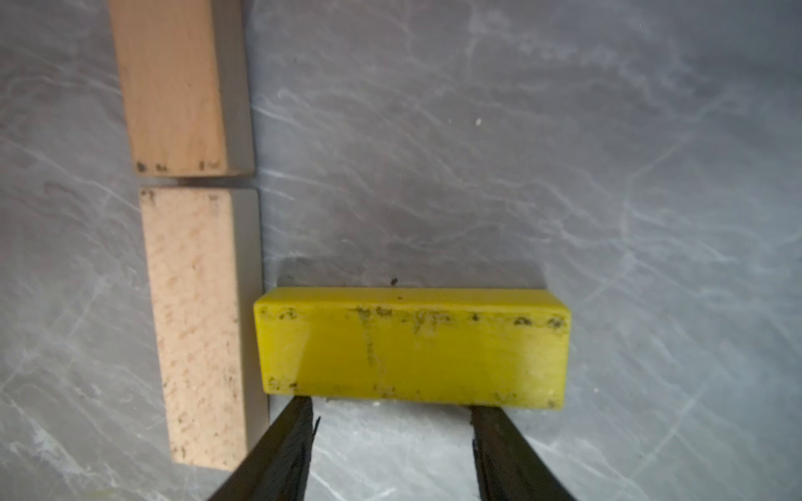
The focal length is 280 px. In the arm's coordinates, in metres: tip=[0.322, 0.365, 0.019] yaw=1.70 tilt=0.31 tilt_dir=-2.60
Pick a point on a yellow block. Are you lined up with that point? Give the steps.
Yellow block: at (463, 347)
Spot straight below the gripper: (396, 390)
Error right in the image ≈ 0.021 m
Error up in the image ≈ 0.028 m
Image right, in the arm's axes = (cos(yaw), sin(yaw)) = (cos(1.70), sin(1.70)) = (-0.129, 0.992)
Image up, in the arm's axes = (-sin(yaw), cos(yaw)) = (-0.992, -0.129)
Move = error right × image right + error up × image up = 0.021 × (-0.129, 0.992) + 0.028 × (-0.992, -0.129) = (-0.030, 0.017) m
New position = tip + move = (0.322, 0.365) + (-0.030, 0.017) = (0.292, 0.382) m
Length of the move = √((-0.030)² + 0.017²) = 0.034 m
Lined up (within 0.02 m)? 0.034 ≥ 0.02, so no
